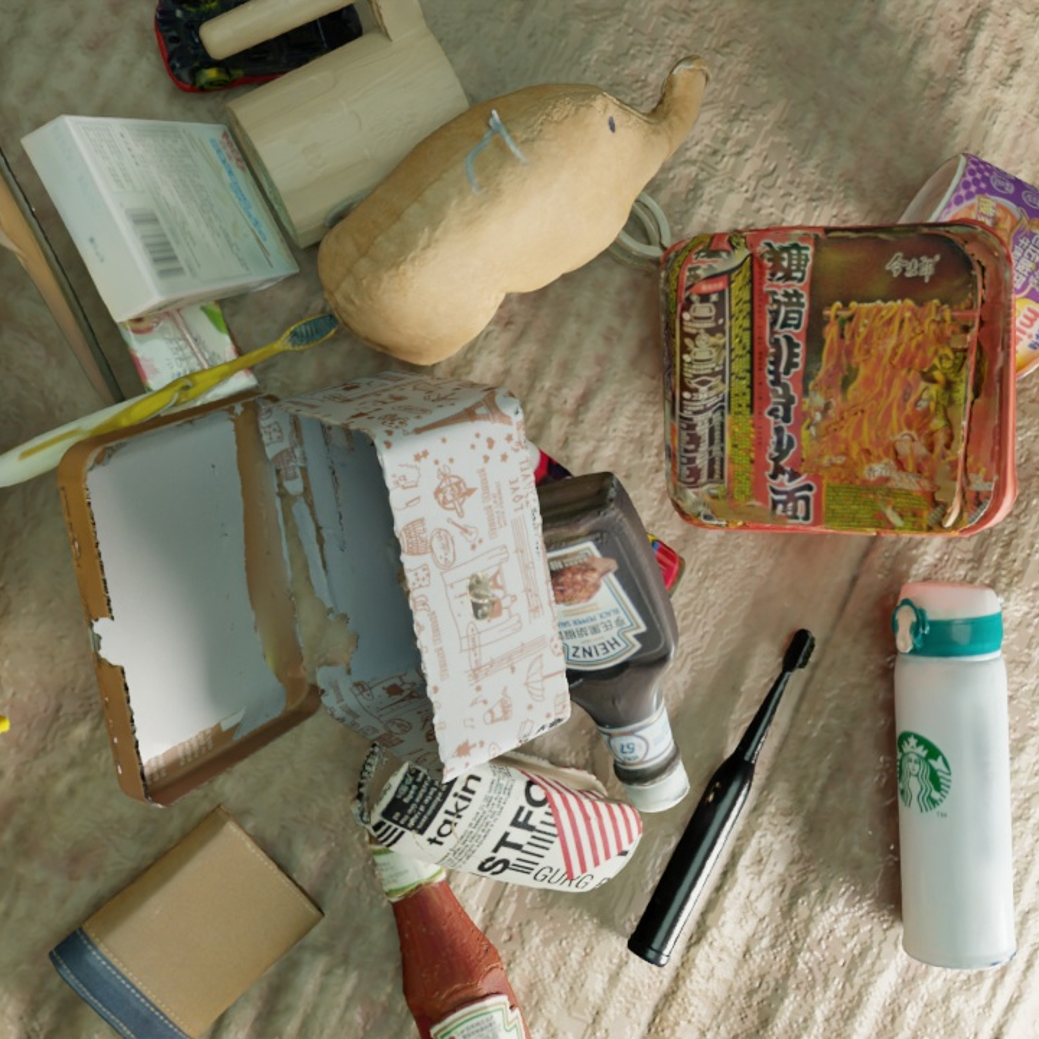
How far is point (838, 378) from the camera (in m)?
0.678
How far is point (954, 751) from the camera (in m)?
0.752
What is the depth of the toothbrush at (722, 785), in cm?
77.6
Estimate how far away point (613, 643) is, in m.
0.681
